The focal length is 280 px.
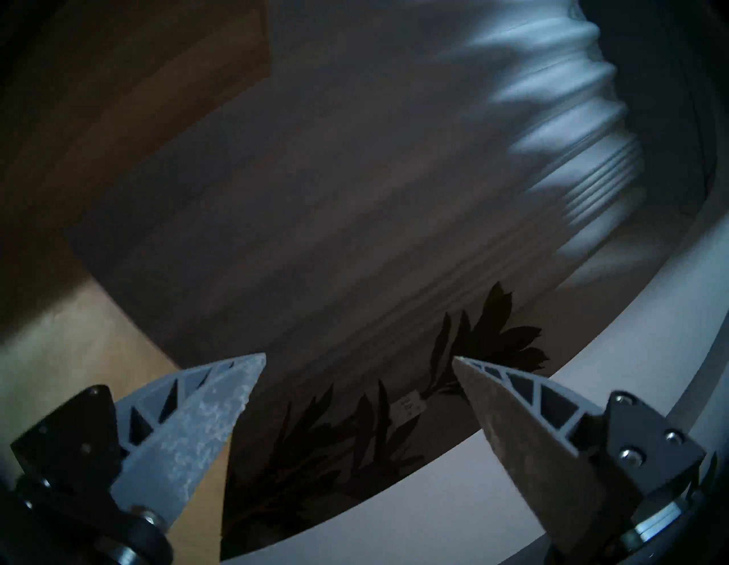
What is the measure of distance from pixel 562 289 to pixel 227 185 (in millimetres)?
1657

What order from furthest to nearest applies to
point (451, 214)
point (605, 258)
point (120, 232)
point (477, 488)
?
point (605, 258), point (451, 214), point (120, 232), point (477, 488)

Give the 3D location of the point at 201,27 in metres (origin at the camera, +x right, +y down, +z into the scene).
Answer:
(-0.126, -0.200, 0.172)

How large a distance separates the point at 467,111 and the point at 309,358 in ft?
3.705

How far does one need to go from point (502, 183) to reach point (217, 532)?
1347mm

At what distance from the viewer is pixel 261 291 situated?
0.950 meters

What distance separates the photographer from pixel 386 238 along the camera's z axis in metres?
1.027

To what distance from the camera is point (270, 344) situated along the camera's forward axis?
3.361 ft

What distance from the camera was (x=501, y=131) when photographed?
103.4 cm

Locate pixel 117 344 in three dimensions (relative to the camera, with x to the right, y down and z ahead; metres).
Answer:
(-0.337, 0.089, 0.335)

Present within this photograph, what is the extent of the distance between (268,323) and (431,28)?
121.2 centimetres

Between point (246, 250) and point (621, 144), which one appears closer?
point (246, 250)

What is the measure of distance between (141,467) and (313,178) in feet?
3.024

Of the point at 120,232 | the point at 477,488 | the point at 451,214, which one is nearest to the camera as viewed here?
the point at 477,488

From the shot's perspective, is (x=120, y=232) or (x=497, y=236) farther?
(x=497, y=236)

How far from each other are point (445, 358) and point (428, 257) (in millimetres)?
398

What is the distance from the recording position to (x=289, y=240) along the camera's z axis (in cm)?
92.5

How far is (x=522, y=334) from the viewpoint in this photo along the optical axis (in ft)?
2.999

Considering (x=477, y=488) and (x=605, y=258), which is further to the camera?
(x=605, y=258)

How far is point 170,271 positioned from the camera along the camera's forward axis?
0.841 metres

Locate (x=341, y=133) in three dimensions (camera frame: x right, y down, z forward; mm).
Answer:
(-62, -476, 868)

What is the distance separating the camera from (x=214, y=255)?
0.867 meters

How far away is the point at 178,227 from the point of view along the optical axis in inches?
31.83
